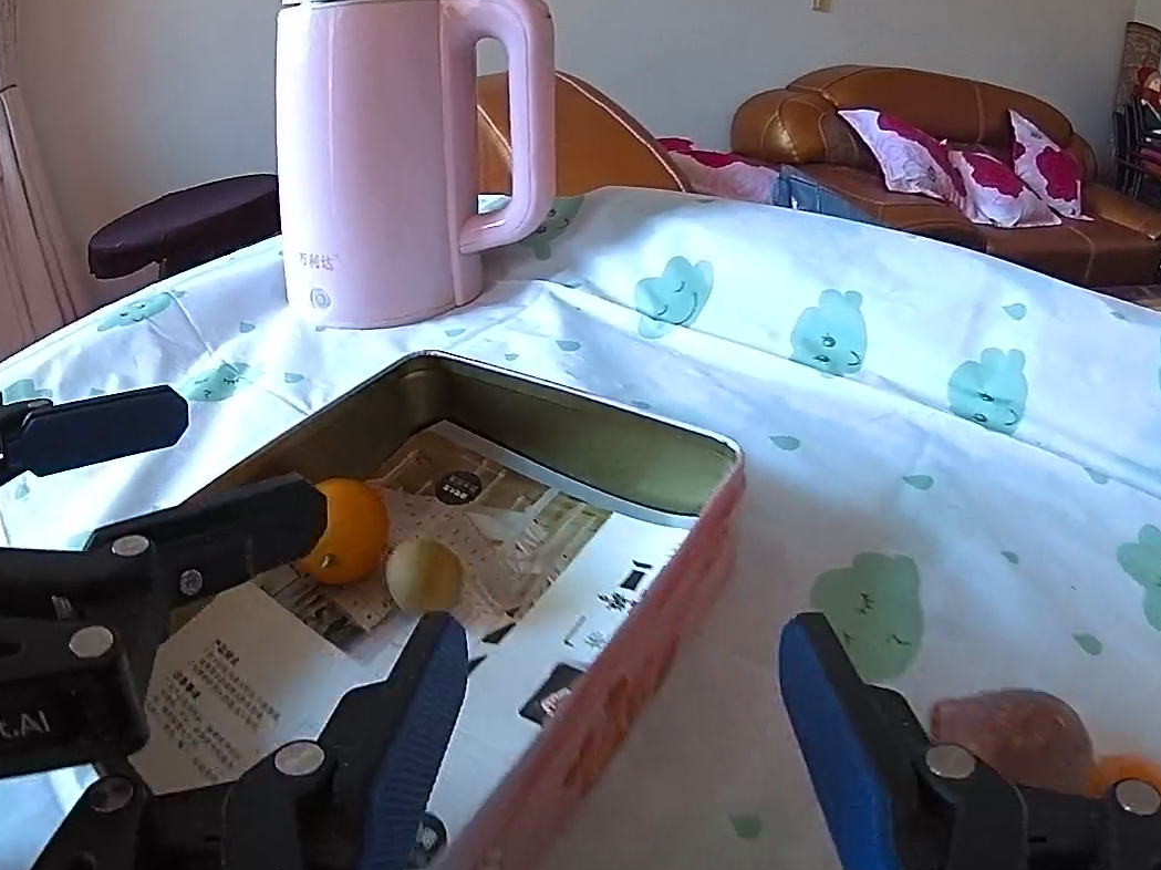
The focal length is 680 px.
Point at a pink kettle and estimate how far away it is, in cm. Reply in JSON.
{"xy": [386, 234], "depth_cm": 37.6}
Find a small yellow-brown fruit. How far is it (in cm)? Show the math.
Position in the image: (423, 578)
Opposite edges: (385, 575), (463, 575)
Size in pixels = 463 - 385 = 78 px
True size ≈ 2.5 cm
Depth = focal length * true size / size in pixels = 680 * 2.5 / 78 = 21.8 cm
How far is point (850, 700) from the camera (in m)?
0.09
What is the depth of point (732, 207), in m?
0.41
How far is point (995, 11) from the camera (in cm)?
238.3
